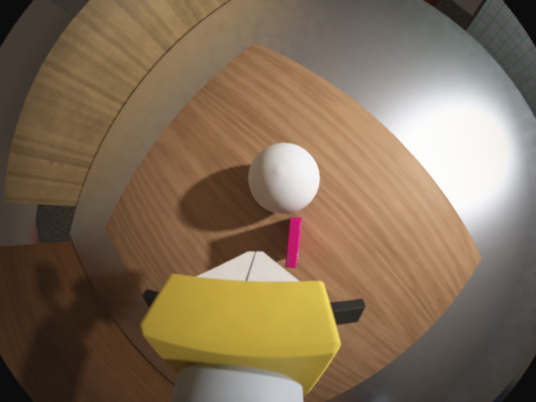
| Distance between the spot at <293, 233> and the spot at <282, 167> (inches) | 2.2 |
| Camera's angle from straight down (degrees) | 11 |
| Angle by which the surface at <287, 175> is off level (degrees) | 12 |
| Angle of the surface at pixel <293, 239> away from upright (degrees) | 90 |
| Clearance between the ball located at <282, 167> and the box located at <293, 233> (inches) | 0.2 |
